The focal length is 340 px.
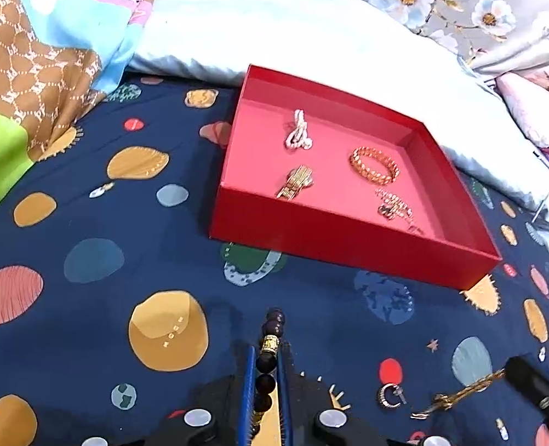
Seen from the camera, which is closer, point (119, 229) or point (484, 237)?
point (119, 229)

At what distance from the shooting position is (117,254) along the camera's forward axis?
0.20 m

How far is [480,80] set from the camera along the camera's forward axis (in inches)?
39.53

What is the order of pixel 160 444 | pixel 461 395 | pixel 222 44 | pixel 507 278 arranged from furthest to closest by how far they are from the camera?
pixel 222 44, pixel 507 278, pixel 461 395, pixel 160 444

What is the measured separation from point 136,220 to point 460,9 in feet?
4.08

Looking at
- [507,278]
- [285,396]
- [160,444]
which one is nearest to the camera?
[160,444]

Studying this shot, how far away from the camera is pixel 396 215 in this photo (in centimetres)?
32.0

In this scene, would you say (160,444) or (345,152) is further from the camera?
(345,152)

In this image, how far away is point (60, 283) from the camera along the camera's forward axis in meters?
0.17

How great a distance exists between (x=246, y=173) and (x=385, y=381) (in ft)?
0.66

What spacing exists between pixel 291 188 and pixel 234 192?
9.5 cm

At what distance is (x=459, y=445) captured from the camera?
0.17 m

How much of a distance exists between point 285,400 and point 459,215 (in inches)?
11.92

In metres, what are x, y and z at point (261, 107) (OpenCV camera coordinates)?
(-0.015, -0.141, 0.392)

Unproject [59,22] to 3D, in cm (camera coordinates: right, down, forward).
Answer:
(-24.4, -24.6, 28.3)

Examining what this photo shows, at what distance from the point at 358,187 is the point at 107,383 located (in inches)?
11.04

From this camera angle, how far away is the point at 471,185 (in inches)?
17.84

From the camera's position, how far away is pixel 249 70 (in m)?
0.35

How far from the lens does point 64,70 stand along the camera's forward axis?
0.28 metres

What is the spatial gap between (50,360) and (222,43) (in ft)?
1.43

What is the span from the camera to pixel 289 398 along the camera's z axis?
8.0 cm

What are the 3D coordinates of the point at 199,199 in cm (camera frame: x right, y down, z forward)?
(-5.8, -1.9, 25.7)
